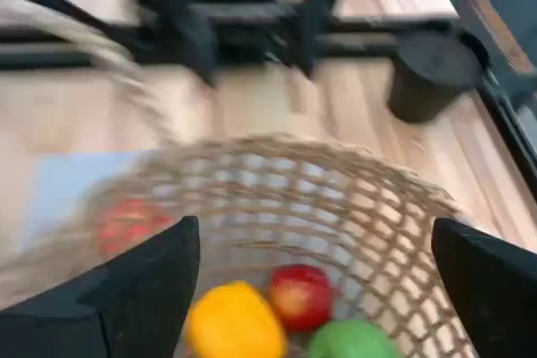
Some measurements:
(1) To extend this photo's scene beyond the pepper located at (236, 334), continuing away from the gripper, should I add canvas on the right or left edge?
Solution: left
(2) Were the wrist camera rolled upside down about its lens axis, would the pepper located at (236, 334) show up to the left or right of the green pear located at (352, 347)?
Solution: right
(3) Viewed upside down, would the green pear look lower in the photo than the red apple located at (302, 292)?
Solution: no
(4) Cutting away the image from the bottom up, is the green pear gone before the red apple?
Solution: yes
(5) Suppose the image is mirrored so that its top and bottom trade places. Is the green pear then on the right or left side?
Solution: right
